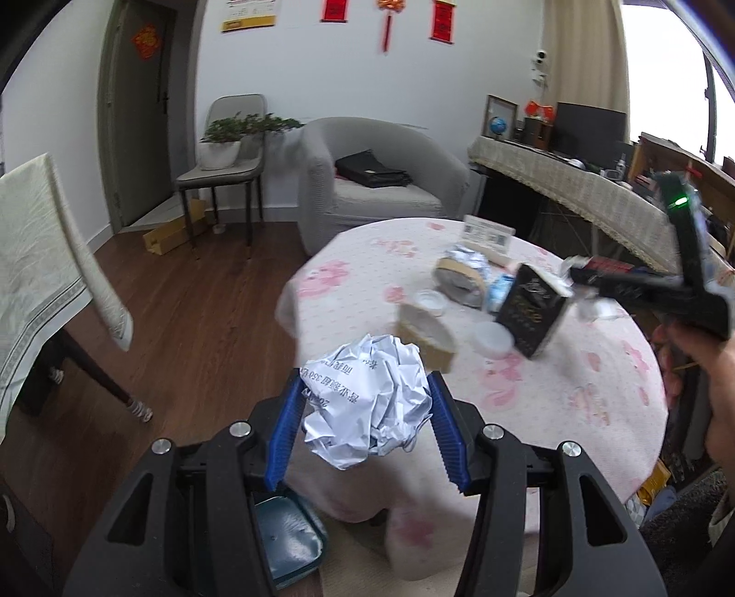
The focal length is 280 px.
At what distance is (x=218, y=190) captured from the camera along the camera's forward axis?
4.918 feet

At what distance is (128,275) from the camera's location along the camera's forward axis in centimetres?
110.4

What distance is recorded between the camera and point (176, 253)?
1307 millimetres

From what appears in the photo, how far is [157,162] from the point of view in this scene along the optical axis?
5.934ft

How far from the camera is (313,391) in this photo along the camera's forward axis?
0.340 feet

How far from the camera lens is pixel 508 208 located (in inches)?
58.95

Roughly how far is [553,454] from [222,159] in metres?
1.482

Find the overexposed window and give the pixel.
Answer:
(723,95)

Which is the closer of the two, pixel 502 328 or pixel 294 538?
pixel 502 328

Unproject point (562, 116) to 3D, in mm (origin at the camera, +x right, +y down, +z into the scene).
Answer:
(1226, -1170, 1135)

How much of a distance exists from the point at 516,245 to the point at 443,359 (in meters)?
0.347

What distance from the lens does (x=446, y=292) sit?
0.924 ft

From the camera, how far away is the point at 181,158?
2.103 m

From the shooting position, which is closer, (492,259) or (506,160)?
(492,259)

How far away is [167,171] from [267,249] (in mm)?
1829

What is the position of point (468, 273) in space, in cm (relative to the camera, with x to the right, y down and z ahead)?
(10.1, -3.0, 26.1)

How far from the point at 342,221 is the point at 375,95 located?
90.0 cm

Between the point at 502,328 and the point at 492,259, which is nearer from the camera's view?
the point at 502,328
